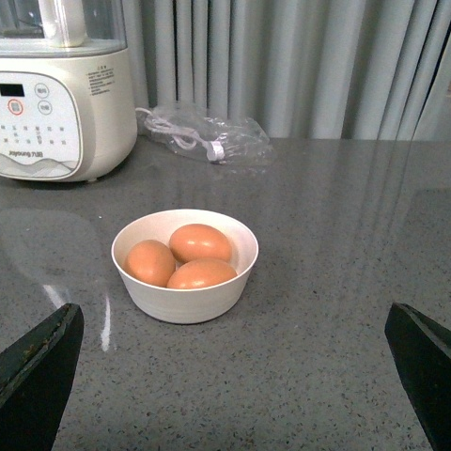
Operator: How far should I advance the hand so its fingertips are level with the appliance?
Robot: 14.7in
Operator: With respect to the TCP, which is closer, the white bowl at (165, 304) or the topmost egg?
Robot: the white bowl
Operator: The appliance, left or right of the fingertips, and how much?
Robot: left 7.2in
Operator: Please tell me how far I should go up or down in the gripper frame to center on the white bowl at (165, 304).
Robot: down 4.5in
